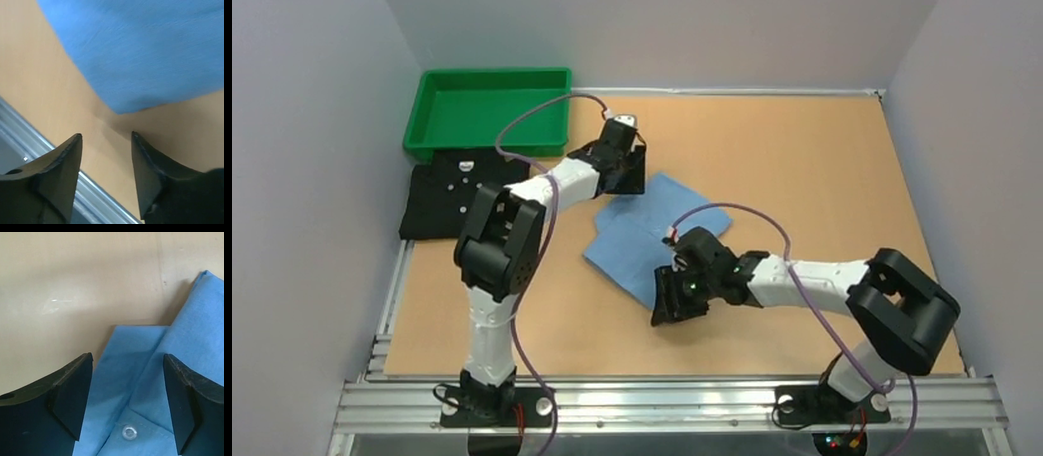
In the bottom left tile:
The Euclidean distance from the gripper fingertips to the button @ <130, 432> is 5.9 cm.
